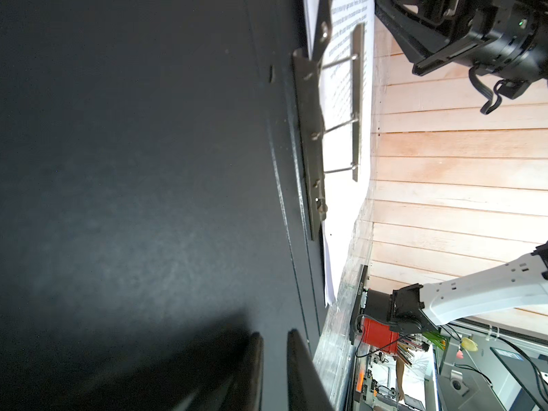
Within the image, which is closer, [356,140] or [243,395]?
[243,395]

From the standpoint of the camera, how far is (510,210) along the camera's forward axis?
0.63m

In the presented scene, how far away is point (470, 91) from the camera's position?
58.0 centimetres

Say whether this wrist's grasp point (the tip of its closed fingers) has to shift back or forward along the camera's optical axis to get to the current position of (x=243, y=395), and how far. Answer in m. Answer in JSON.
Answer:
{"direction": "back", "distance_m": 0.031}

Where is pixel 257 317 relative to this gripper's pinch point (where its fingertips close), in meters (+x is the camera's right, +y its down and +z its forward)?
(-0.006, -0.010, 0.001)

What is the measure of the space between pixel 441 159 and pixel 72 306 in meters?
0.81

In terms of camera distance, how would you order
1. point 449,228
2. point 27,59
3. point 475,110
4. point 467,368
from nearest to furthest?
point 27,59, point 475,110, point 449,228, point 467,368

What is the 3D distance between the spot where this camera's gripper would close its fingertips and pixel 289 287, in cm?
3.0

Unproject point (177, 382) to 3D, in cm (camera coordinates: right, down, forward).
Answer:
(-2.5, 4.4, 6.0)

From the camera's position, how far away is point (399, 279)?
840 mm

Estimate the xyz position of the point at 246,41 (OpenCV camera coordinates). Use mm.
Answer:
(-7, -40, 61)

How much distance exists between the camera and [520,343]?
68.3cm

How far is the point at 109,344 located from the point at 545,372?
114.3 cm

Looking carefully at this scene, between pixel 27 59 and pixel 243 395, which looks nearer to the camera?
pixel 27 59

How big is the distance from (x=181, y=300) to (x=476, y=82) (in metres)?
0.35

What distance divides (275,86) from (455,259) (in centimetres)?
89.8

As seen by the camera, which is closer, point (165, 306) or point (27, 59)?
point (27, 59)

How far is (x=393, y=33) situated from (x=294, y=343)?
0.29 meters

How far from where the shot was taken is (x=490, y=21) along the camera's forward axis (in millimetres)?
198

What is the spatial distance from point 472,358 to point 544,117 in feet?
2.40

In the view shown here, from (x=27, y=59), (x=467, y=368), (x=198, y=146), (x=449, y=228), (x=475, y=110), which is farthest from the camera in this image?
(x=467, y=368)

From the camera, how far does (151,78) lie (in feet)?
0.14

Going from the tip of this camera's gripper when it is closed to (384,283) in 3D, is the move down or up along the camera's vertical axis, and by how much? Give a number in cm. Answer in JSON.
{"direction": "down", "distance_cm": 22.7}

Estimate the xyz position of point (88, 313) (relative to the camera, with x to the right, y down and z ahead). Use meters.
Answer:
(-0.032, 0.018, 0.040)

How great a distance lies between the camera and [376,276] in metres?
0.88

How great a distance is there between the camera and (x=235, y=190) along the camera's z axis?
2.68 inches

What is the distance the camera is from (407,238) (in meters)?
0.77
